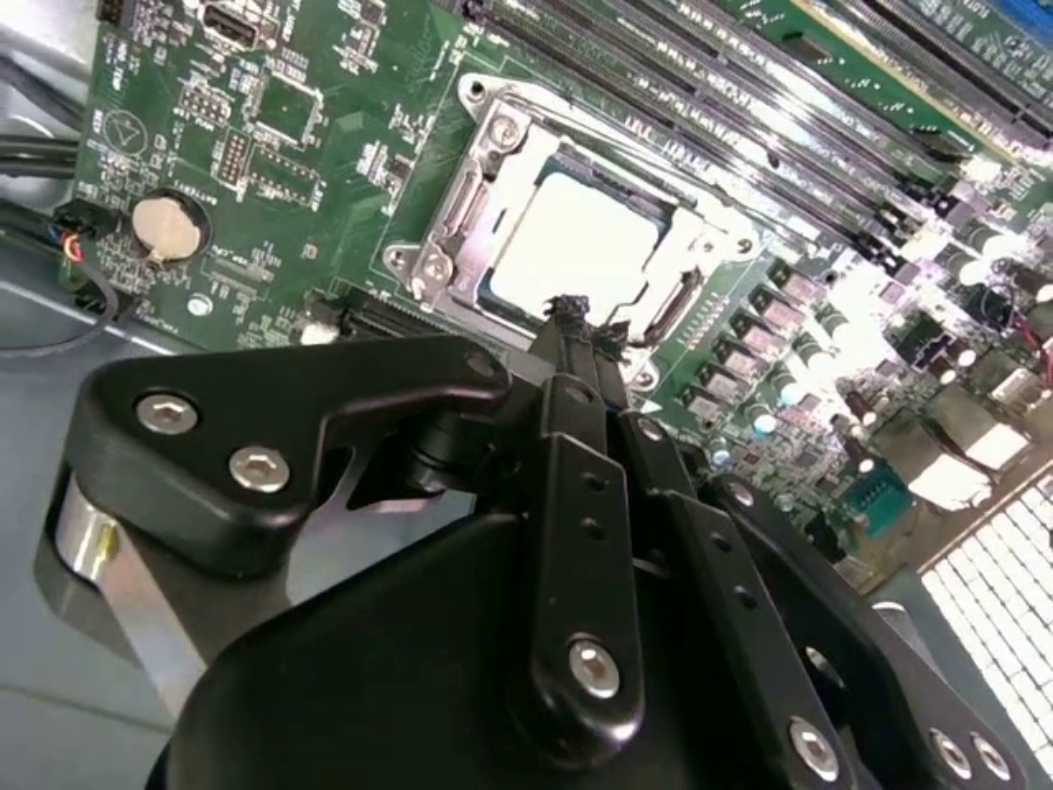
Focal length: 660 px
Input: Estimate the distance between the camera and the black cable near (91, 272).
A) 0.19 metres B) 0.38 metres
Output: A) 0.19 metres
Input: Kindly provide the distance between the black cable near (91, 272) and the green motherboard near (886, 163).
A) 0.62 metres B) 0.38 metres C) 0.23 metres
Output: C) 0.23 metres
